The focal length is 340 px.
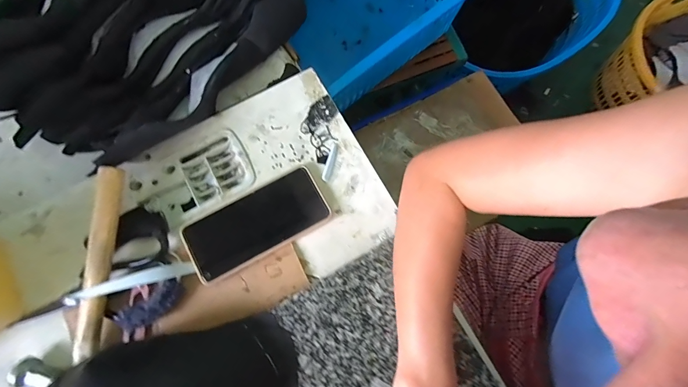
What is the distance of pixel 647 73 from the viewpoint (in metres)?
1.022

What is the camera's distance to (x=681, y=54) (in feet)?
3.577

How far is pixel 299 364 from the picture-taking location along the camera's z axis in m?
0.345

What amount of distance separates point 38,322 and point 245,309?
235mm

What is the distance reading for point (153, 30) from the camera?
424 mm

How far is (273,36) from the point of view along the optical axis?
474mm

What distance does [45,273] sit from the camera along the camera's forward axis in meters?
0.393

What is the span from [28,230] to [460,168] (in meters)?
0.490

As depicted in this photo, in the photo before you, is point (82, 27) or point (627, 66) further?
point (627, 66)

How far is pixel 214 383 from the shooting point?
1.012 feet

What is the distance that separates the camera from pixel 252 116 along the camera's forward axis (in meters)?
0.429

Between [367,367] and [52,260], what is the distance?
0.388 m

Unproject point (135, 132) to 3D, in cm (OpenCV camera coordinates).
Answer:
(-22.1, -6.4, 35.6)

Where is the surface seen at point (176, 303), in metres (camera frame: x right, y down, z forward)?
(-0.185, 0.121, 0.369)

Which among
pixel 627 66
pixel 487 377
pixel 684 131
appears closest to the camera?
pixel 684 131

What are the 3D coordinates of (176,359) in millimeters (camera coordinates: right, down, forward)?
(-157, 156, 314)

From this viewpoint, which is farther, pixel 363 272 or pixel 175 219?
pixel 175 219

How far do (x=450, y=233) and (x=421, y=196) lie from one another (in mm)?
43

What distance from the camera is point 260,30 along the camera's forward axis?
460 millimetres

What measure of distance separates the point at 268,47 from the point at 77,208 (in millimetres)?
321

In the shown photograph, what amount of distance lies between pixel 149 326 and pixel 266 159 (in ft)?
0.748

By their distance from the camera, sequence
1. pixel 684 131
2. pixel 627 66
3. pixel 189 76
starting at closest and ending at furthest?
1. pixel 684 131
2. pixel 189 76
3. pixel 627 66

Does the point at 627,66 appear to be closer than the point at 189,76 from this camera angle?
No
